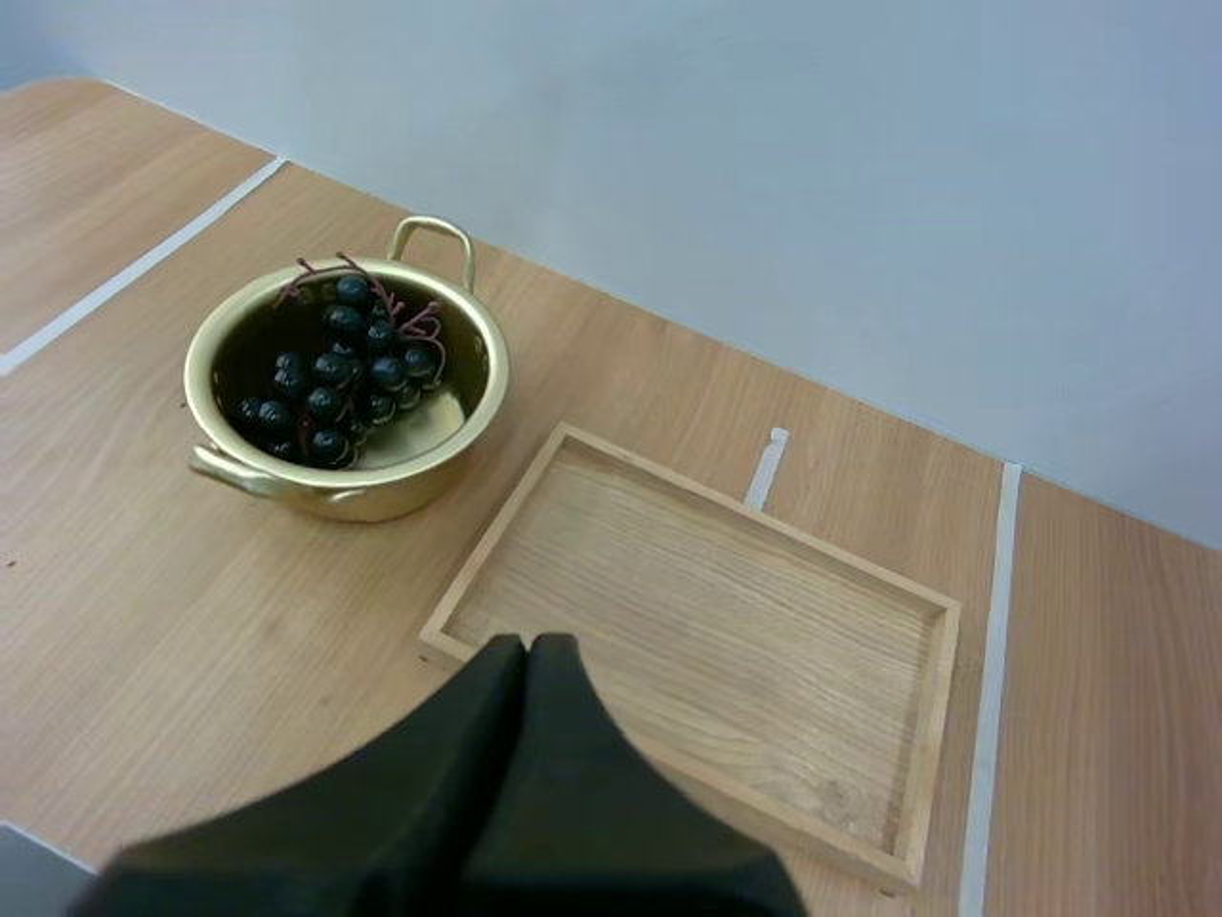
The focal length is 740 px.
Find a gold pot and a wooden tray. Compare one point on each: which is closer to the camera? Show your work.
Gold pot: at (409, 463), depth: about 36.4 cm
Wooden tray: at (770, 663), depth: about 40.1 cm
Compare the depths: 36.4 < 40.1
Answer: gold pot
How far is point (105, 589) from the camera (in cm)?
37.3
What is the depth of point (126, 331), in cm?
47.0
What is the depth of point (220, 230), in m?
0.536
